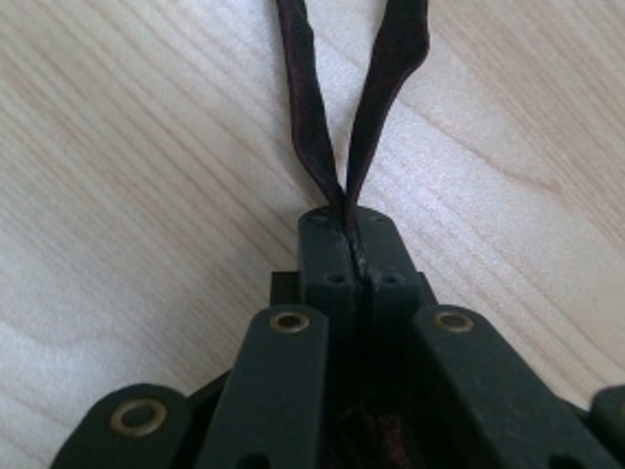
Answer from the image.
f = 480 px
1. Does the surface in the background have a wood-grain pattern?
Yes, it does.
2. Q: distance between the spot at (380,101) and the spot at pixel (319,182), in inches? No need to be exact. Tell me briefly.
About 1 inch, straight-line.
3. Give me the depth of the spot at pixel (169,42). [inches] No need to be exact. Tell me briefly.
4 inches.
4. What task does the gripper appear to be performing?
Gripping a dark ribbon-like strip.
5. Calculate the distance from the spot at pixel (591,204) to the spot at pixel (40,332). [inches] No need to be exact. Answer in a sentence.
The distance is about 5 inches.
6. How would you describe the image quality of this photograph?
The image is somewhat soft and grainy, with little detail visible in the darkest areas.
